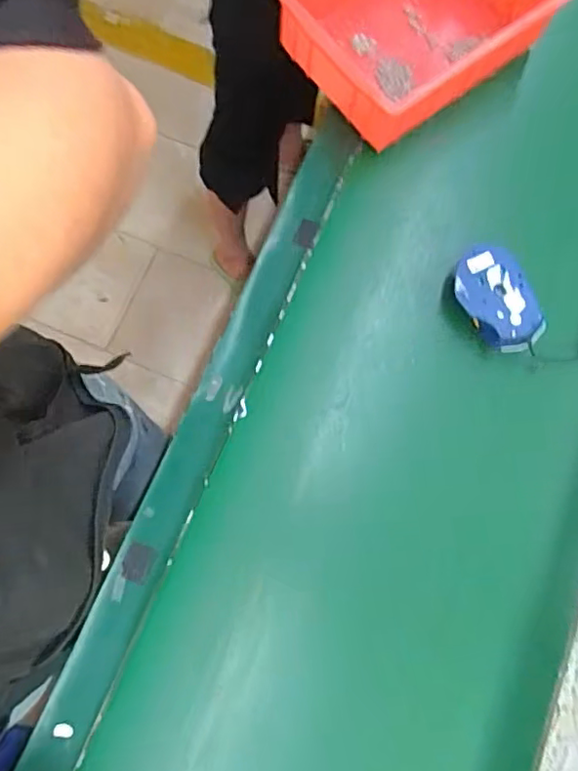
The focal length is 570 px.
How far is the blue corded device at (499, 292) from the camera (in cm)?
62.7
